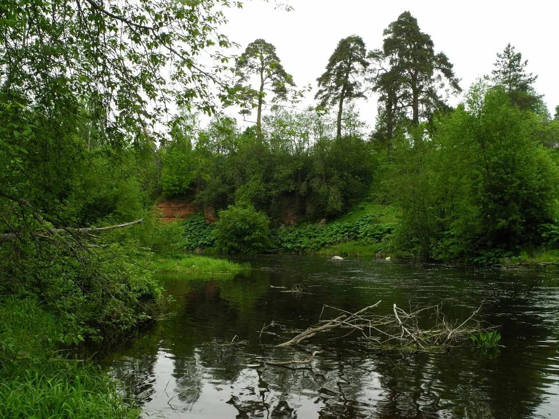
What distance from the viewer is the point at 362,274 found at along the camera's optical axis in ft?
76.7

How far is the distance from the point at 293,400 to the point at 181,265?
70.4 ft

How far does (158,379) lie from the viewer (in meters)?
7.22

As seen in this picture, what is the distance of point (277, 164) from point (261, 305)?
135 feet

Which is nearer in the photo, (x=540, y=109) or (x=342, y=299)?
(x=342, y=299)

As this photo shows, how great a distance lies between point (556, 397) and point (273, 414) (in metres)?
4.20

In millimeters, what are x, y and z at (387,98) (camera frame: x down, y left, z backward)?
(-13446, -13025, -52688)

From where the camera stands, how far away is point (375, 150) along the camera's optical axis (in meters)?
55.4

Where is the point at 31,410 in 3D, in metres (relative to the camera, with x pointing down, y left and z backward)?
(2.11, 2.60, -4.51)

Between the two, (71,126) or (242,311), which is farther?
(242,311)

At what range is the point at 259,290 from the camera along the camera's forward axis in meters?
17.9

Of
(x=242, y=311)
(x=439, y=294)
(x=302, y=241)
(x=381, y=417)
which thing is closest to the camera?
(x=381, y=417)

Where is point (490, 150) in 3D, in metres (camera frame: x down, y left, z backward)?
(-3.59, -12.75, -26.54)

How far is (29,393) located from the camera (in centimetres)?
477

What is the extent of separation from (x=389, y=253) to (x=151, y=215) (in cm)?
1965

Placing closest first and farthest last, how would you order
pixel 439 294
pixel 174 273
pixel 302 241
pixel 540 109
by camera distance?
pixel 439 294 → pixel 174 273 → pixel 302 241 → pixel 540 109

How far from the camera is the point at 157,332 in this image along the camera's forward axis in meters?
10.5

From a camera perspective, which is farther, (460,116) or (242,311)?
(460,116)

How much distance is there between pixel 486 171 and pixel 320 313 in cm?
1905

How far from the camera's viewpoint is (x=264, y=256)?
4195 centimetres

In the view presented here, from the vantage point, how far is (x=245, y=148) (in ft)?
171

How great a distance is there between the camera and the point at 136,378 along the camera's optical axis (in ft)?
23.7

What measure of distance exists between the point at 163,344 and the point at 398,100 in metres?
49.1
